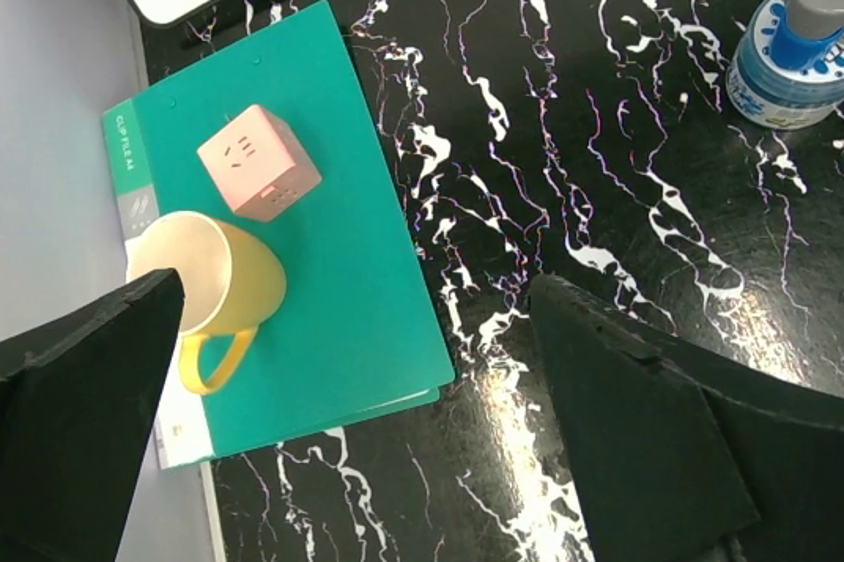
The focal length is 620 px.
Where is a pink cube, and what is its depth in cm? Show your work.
Position in the image: (259, 161)
Endpoints: (227, 124), (289, 206)
Size in pixels = sqrt((289 - 227)^2 + (206 - 124)^2) = 103 px
Physical size ≈ 7.8 cm
Distance from the camera = focal length * physical size / size in pixels = 620 * 7.8 / 103 = 47.0 cm
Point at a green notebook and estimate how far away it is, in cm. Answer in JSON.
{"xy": [298, 240], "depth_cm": 48.2}
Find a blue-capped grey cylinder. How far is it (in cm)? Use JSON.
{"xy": [825, 0], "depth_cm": 26.7}
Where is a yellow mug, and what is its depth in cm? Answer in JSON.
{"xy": [210, 281], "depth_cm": 41.8}
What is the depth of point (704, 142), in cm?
39.5
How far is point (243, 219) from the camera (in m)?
0.50
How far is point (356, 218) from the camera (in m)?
0.47
